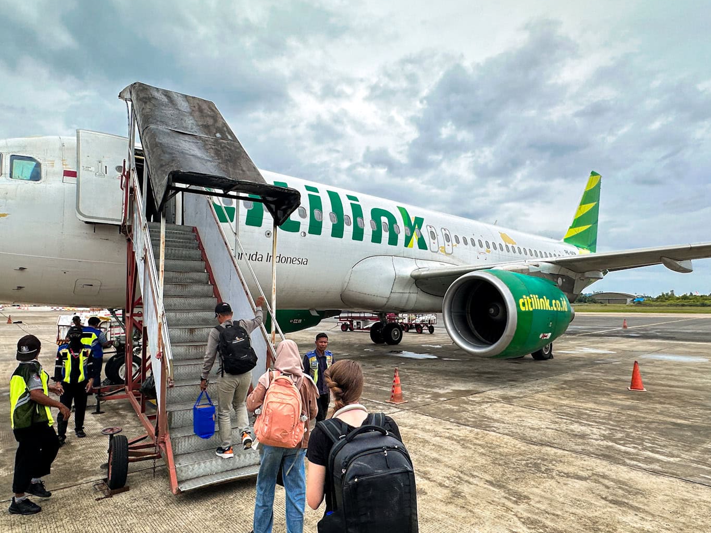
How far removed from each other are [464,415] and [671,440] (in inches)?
91.6

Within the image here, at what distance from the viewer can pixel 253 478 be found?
439 cm

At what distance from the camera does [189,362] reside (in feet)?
16.8

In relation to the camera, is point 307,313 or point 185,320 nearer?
point 185,320

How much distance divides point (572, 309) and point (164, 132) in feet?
27.4

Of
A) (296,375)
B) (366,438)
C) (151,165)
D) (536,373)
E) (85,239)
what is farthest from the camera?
(536,373)

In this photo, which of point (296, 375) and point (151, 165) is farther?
point (151, 165)

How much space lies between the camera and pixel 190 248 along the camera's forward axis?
22.8 feet

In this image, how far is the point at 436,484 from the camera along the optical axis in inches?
163

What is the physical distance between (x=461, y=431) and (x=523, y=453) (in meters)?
0.87

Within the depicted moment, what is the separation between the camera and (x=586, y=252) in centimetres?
2054

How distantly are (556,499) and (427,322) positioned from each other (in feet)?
62.3

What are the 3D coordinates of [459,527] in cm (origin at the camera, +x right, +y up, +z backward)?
(73, -181, -344)

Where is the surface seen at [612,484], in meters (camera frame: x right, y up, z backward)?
(2.20, -1.86, -4.17)

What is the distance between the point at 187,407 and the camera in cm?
477

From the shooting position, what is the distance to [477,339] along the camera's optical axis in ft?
29.3

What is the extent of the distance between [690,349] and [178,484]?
1694cm

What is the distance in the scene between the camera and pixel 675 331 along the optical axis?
23206 millimetres

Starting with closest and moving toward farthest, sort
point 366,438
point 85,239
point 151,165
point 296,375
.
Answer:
point 366,438, point 296,375, point 151,165, point 85,239

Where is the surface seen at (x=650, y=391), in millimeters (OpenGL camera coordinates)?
(5082, -2130, -8266)

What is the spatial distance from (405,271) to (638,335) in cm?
1488

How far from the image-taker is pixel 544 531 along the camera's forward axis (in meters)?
3.37

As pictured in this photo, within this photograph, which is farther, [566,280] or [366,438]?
[566,280]
